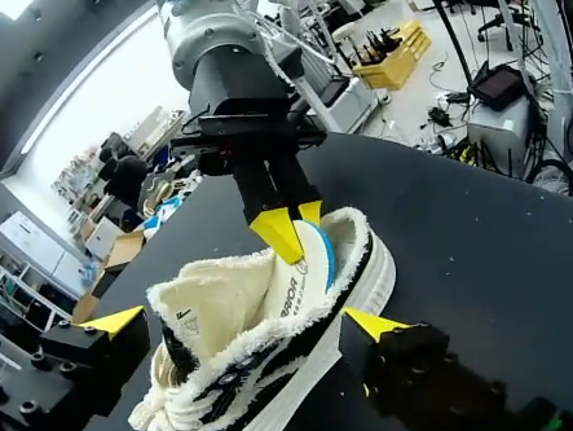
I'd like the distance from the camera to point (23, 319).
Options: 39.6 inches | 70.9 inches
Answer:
70.9 inches
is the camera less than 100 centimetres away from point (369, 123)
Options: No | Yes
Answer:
No
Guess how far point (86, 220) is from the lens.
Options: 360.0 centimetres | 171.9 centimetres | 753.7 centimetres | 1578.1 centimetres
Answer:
360.0 centimetres
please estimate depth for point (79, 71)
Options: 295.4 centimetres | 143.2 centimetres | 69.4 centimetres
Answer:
295.4 centimetres
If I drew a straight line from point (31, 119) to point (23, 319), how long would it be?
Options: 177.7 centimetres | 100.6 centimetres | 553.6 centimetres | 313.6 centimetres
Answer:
313.6 centimetres
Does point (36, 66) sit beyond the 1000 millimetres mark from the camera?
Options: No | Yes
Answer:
Yes
